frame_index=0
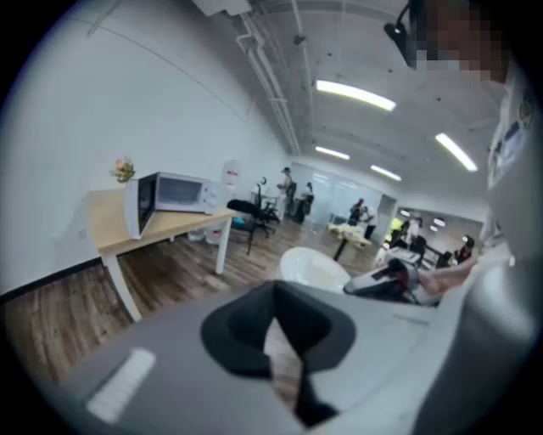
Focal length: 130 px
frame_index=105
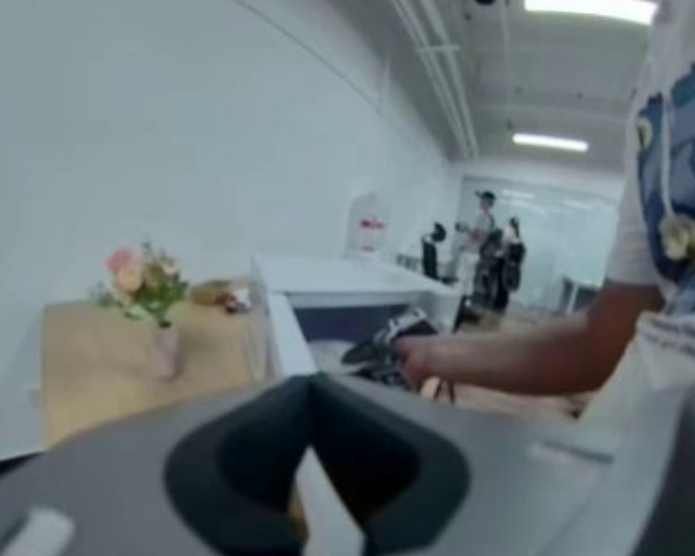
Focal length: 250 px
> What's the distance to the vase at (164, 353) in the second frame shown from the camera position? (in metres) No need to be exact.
0.4 m.
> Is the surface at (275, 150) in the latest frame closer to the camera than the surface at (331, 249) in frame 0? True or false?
True.
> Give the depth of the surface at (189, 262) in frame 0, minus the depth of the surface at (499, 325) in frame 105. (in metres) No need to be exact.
-1.9 m.
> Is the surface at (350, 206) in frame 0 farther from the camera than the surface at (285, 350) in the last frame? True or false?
True.
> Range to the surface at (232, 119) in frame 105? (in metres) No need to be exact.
0.9 m.
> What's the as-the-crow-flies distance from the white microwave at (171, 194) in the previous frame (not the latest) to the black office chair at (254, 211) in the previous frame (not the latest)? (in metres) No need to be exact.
1.1 m.
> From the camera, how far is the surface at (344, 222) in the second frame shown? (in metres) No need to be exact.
1.9 m.
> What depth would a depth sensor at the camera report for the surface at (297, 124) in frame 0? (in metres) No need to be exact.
3.4 m.
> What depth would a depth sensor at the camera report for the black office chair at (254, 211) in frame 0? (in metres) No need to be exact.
1.7 m.
